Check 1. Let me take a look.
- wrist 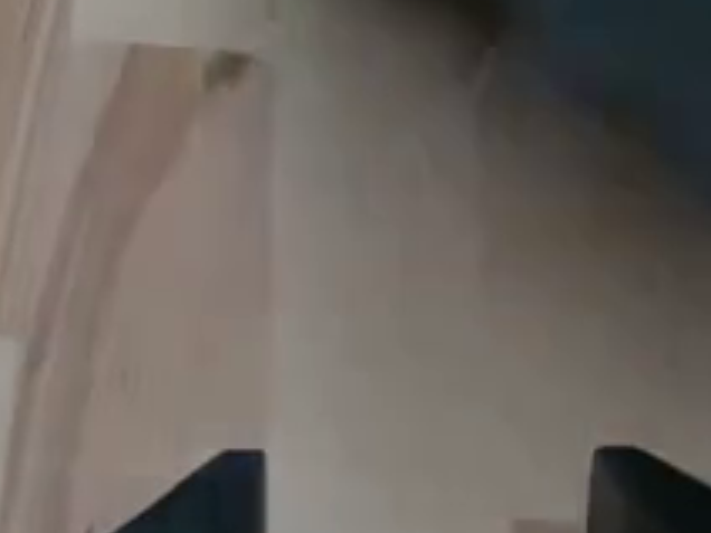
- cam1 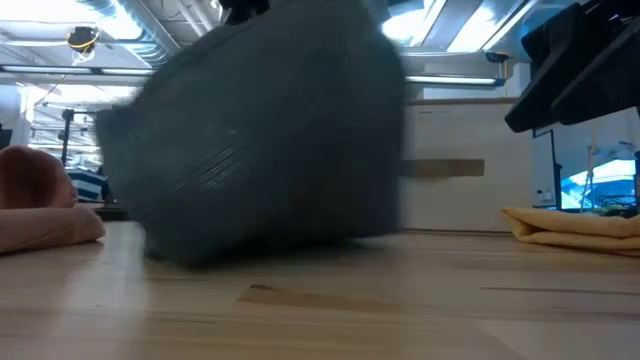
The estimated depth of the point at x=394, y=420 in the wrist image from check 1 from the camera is 196 millimeters.
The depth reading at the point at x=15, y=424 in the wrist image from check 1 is 184 millimeters.
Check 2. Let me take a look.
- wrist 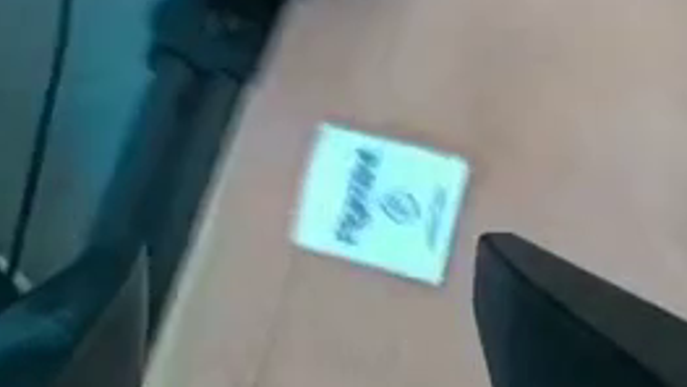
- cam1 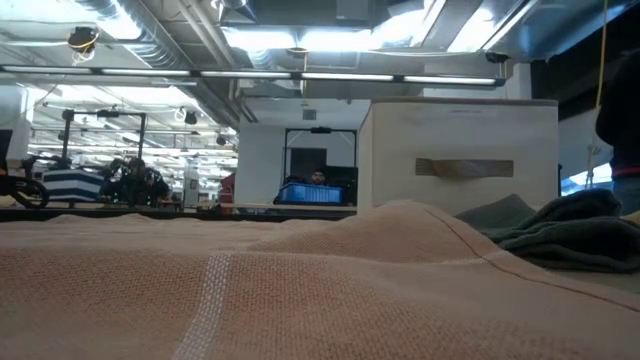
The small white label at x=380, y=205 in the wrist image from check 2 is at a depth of 173 millimeters.
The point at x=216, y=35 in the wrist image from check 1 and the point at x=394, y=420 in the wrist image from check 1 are 96 millimeters apart.
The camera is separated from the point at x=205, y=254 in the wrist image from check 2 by 163 millimeters.
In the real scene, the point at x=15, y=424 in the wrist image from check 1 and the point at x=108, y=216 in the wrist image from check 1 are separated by 46 millimeters, point to point.
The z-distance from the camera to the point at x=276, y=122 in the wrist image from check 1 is 228 millimeters.
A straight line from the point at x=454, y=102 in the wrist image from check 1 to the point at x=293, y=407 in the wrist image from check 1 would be 82 millimeters long.
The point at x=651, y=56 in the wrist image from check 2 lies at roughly 195 millimeters from the camera.
